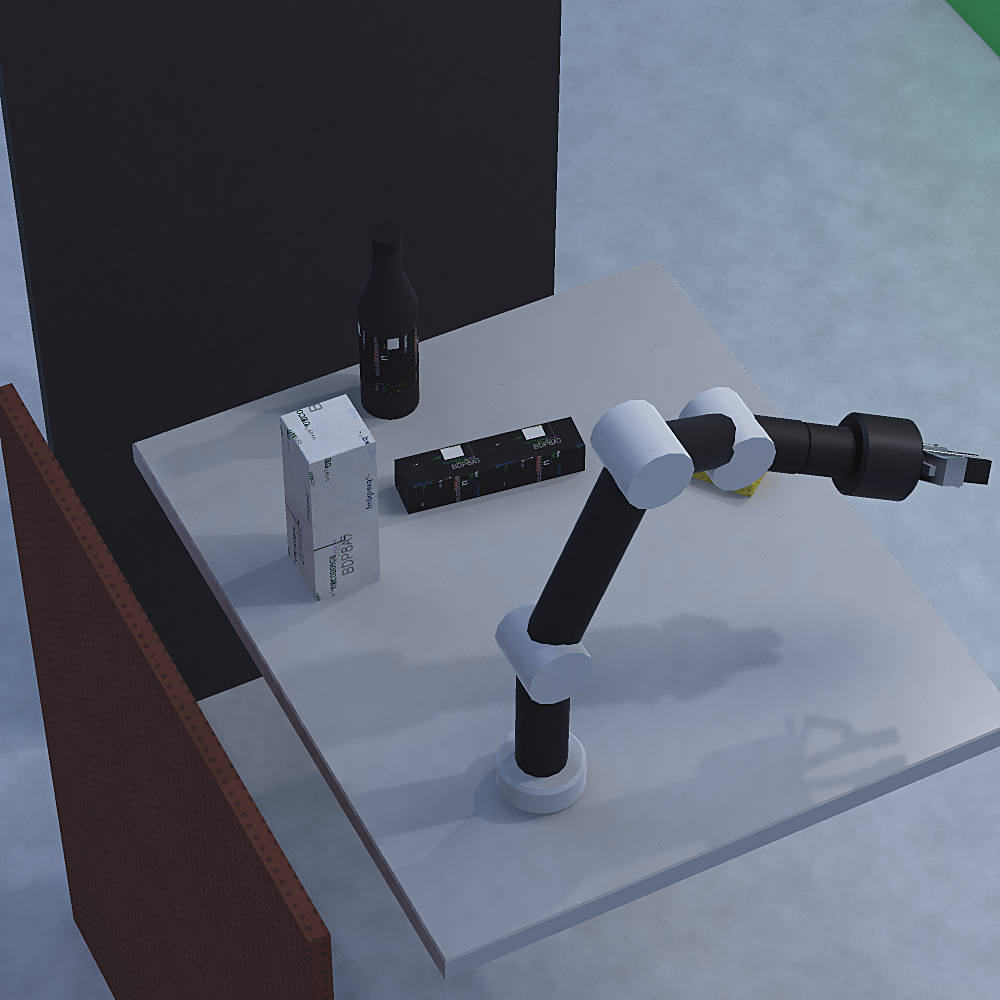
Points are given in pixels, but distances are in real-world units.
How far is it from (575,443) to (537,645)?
0.449 metres

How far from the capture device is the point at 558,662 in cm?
285.8

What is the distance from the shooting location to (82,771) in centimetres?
345.6

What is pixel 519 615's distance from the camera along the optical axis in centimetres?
288.8

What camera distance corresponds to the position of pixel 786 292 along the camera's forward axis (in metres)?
4.567

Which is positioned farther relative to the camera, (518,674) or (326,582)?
(326,582)

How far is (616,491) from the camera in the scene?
276.4 centimetres

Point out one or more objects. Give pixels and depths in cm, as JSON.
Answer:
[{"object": "box", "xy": [331, 497], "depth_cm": 308.1}]

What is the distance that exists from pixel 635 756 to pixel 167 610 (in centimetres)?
101.8

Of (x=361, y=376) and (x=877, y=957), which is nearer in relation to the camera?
(x=361, y=376)

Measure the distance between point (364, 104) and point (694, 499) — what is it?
0.588 metres

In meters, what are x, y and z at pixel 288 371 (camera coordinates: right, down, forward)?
(-0.241, -0.146, 3.734)

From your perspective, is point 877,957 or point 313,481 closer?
point 313,481

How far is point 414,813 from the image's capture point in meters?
3.006

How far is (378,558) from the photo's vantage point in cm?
317.4

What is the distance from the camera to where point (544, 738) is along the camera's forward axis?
295.0 cm

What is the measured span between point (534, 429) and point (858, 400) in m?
1.228

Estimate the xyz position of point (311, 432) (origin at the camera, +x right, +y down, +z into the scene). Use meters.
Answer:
(-0.176, -0.063, 3.061)
